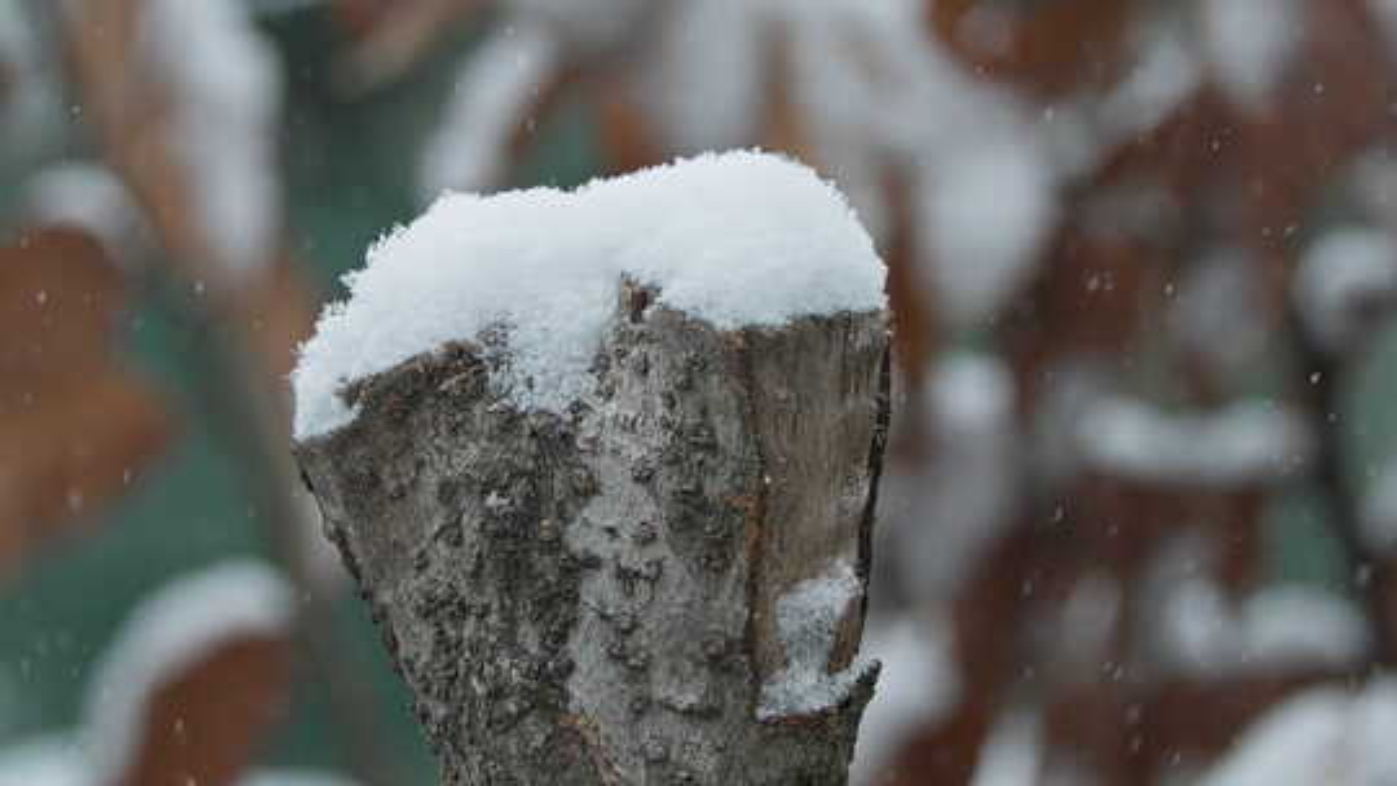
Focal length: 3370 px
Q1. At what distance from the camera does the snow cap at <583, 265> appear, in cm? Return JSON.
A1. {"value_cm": 45.1}

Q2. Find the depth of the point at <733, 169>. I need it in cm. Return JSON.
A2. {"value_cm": 44.9}

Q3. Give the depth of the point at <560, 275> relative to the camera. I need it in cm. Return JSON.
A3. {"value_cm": 45.0}

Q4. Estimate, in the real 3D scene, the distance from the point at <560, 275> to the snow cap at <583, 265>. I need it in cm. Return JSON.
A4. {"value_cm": 0.3}

